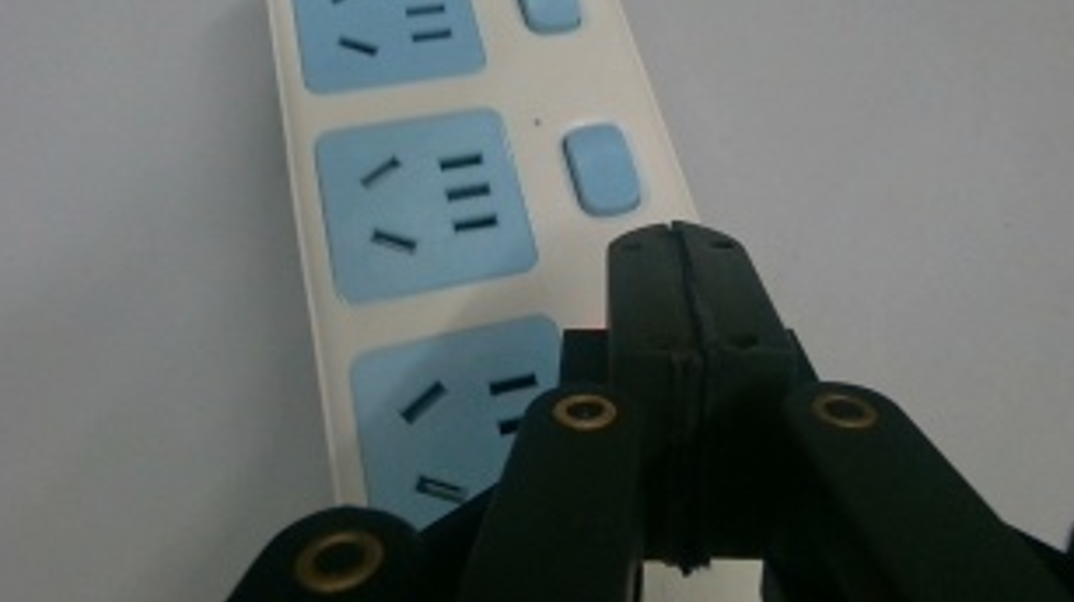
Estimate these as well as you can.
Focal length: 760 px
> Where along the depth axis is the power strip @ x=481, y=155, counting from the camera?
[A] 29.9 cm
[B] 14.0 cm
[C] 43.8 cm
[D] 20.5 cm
[B] 14.0 cm
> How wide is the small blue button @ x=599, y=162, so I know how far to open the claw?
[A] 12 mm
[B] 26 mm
[A] 12 mm
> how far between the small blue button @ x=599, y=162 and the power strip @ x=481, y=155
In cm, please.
2.2 cm.
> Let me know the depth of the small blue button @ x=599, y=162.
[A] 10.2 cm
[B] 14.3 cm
[B] 14.3 cm
